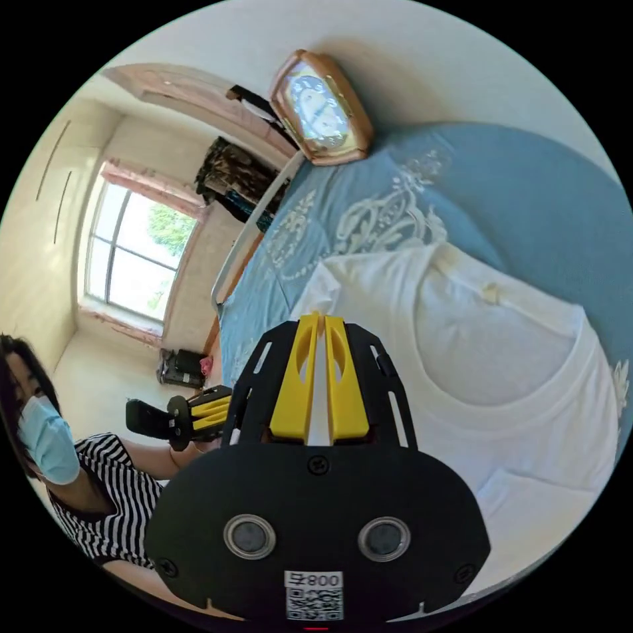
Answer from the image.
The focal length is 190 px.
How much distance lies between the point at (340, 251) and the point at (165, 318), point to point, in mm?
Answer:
Straight line: 4006 mm.
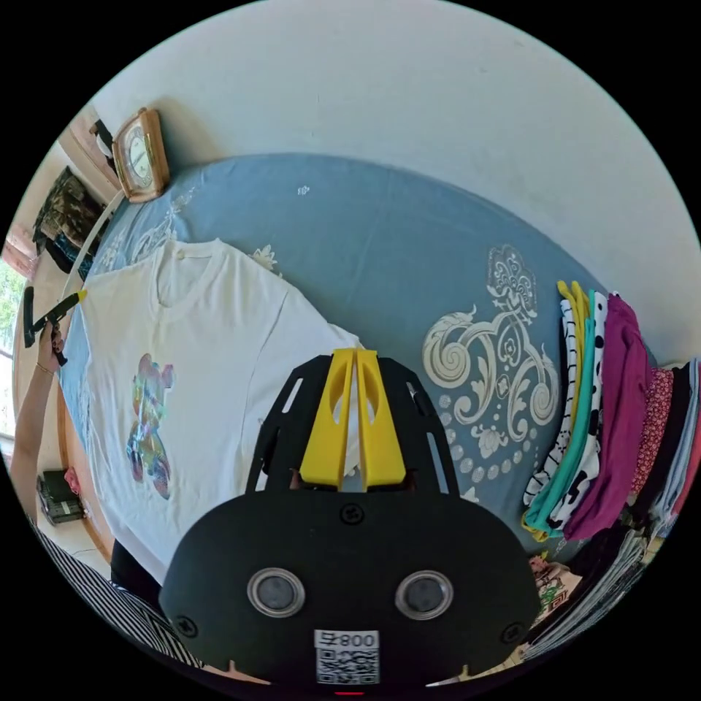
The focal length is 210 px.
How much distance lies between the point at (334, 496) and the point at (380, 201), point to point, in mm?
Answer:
Straight line: 387 mm.
